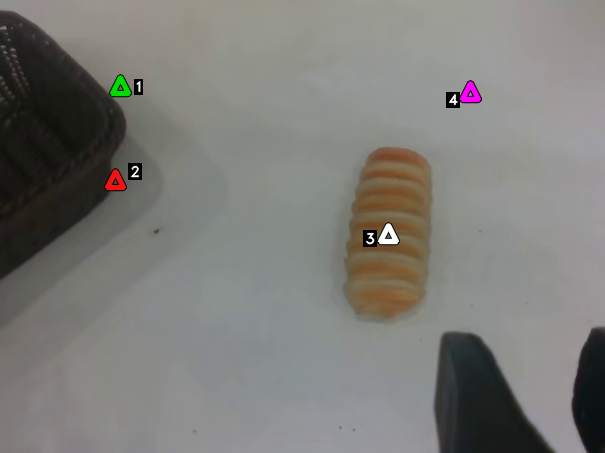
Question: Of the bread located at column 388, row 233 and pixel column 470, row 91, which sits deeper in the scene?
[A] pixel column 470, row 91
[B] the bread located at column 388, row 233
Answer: [A] pixel column 470, row 91

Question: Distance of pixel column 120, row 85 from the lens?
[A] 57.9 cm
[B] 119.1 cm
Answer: [A] 57.9 cm

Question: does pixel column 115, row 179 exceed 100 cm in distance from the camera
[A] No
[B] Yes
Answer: [A] No

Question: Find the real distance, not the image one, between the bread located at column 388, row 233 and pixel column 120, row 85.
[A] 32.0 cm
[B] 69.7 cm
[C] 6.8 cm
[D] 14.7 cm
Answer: [A] 32.0 cm

